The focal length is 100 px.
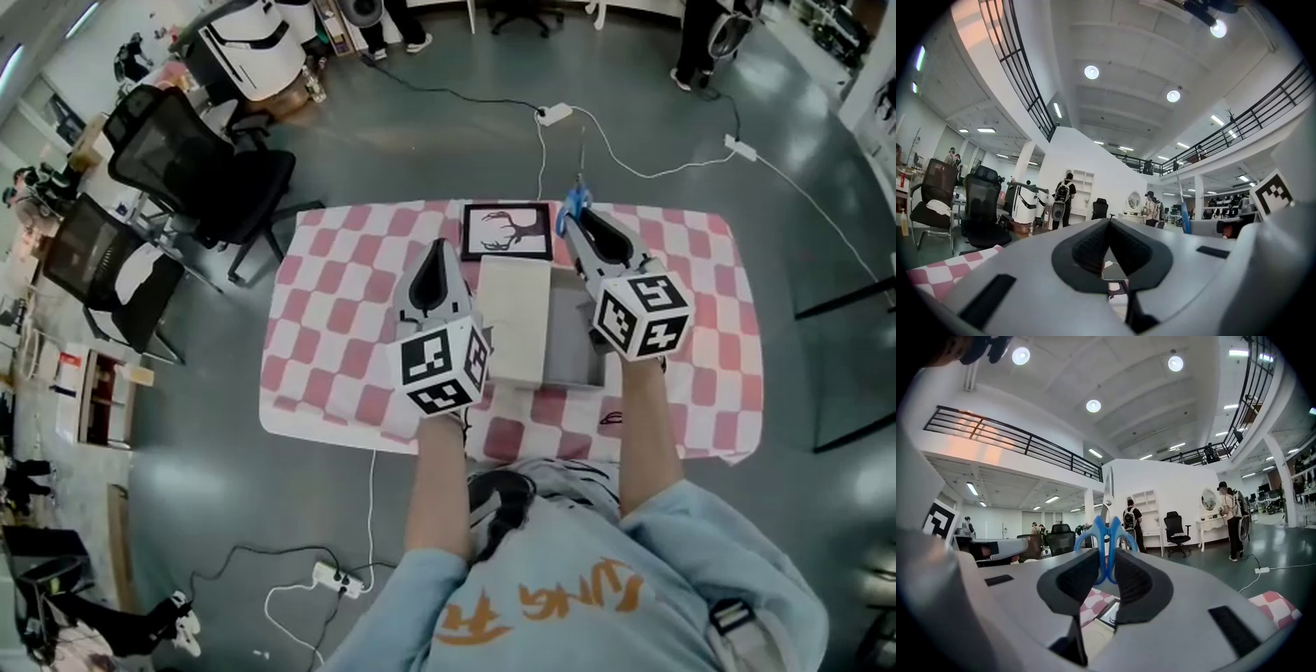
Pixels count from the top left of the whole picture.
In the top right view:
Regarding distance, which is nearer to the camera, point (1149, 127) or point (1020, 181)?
point (1020, 181)

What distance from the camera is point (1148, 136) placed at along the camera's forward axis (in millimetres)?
6582

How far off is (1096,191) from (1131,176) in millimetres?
1418

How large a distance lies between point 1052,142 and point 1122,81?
163.46 inches

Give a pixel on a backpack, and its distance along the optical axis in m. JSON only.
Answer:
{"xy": [1065, 192], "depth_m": 2.223}

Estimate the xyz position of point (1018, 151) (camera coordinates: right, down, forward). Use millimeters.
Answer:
(-4265, -902, 3799)

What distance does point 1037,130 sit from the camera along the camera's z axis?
2.645 metres

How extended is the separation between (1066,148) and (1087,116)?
3571 millimetres

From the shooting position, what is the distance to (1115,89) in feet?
13.411

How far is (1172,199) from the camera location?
5801 mm

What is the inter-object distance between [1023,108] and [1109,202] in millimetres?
3631

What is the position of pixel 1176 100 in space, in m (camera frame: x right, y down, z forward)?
(2.773, -2.833, 3.048)

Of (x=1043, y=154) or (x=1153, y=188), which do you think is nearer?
(x=1043, y=154)

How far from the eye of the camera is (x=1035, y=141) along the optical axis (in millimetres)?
2646

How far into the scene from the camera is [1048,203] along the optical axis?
2641 millimetres

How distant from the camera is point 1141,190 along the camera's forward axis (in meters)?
3.591

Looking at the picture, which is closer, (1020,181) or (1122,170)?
(1020,181)

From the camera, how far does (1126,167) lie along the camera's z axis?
147.42 inches
